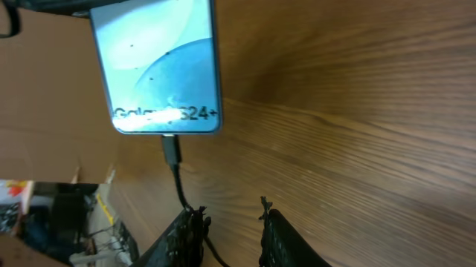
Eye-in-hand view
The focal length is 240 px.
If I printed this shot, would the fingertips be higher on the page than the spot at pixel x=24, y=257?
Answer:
Yes.
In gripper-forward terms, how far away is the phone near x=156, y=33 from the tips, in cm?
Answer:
7.5 cm.
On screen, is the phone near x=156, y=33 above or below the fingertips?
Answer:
Above.
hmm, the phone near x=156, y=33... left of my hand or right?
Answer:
Left.
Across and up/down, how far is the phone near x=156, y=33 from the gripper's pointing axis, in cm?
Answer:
4.5 cm left / 6.6 cm up.
